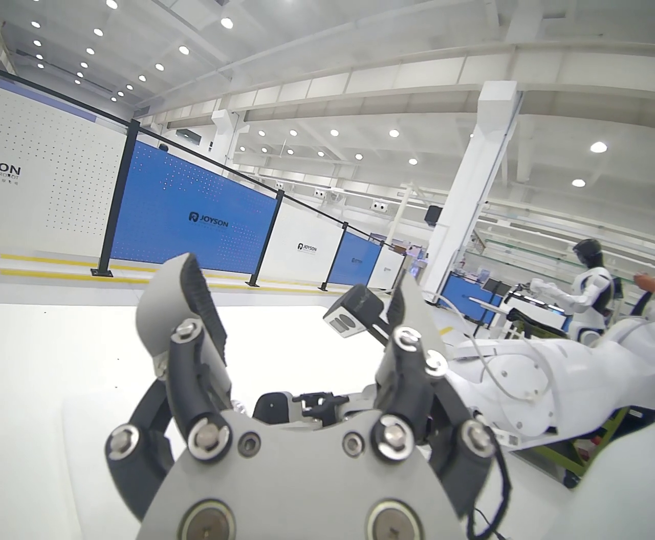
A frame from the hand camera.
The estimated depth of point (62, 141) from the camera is 145.6 cm.
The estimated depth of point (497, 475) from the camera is 126.3 cm.
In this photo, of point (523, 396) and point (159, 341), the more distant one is point (523, 396).
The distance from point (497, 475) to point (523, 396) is 157.5 cm.
